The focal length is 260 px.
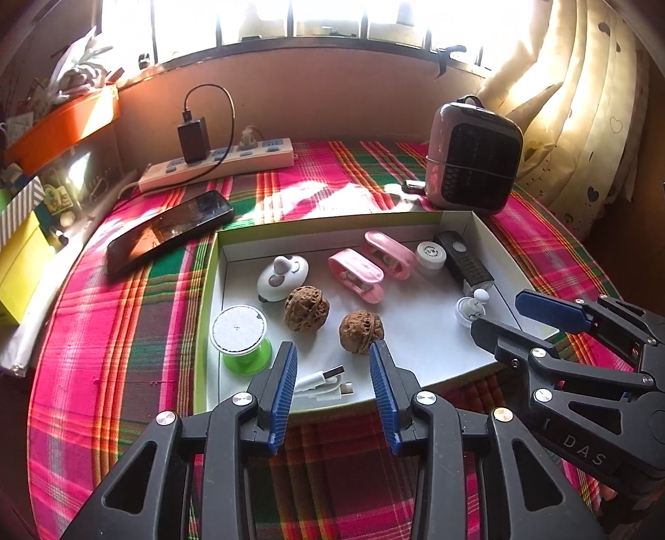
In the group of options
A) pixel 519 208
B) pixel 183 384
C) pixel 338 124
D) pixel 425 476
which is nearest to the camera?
pixel 425 476

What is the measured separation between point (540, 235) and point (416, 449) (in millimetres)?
370

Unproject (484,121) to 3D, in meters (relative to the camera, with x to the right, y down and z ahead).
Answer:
(0.163, -0.162, 0.214)

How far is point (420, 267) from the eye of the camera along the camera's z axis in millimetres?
214

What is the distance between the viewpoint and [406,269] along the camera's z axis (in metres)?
0.199

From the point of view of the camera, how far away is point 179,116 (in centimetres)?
39.5

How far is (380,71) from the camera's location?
1.319 ft

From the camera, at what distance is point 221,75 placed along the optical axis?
0.366 metres

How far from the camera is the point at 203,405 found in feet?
0.361

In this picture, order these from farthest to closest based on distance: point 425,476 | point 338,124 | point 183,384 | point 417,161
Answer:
point 338,124
point 417,161
point 183,384
point 425,476

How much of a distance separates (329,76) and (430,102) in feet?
0.722

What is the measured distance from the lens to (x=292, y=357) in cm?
10.7

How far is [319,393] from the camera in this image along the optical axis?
0.141 m

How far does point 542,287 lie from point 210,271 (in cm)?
31.5

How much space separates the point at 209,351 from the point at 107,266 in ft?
0.610

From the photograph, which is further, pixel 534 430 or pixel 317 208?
pixel 317 208

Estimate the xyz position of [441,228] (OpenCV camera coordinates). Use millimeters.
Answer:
(107, -41, 241)

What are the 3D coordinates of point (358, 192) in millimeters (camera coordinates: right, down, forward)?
(33, -98, 317)

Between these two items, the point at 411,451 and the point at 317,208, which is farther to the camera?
the point at 317,208

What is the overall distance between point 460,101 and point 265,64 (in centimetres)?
35.7

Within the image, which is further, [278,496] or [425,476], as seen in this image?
[278,496]

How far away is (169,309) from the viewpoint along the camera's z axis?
0.609 ft

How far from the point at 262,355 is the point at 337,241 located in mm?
119
